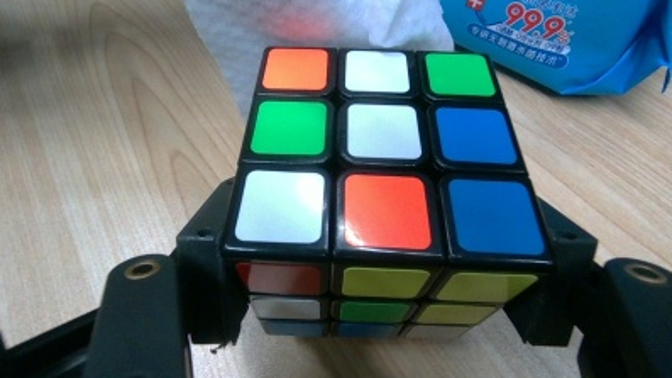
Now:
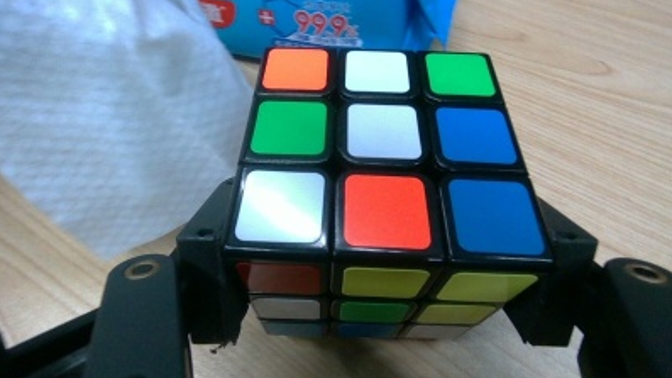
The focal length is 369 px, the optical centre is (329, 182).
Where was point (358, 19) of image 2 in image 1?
[576, 26]
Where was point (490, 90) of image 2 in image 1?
on the gripper
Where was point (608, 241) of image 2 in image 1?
out of view
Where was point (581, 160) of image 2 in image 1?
out of view
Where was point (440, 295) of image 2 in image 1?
on the gripper
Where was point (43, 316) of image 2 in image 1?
hidden
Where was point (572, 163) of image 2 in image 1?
out of view
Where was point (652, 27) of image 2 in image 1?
out of view
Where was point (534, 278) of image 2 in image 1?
on the gripper
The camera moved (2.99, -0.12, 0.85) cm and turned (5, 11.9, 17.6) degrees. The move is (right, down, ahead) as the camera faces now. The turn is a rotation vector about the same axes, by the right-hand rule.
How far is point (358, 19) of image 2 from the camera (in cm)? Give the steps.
In image 1: (576, 26)
Lens distortion: small
Corrected for the turn = (576, 26) rotated by (-5, -11.9, -17.6) degrees = (427, 27)
Parallax in x = 427 - 358 = 69 px
Pixels from centre = 427 - 329 = 98 px
Depth = (focal length × move right - pixels from centre × move ahead) / parallax = (369 × 2.99 - 98 × 0.85) / 69 = (1103.31 - 83.3) / 69 = 1020.01 / 69 = 14.8 cm
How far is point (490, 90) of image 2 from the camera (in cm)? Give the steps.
In image 1: it moves with the camera, so can't triangulate
Estimated depth ≈ 7.4 cm
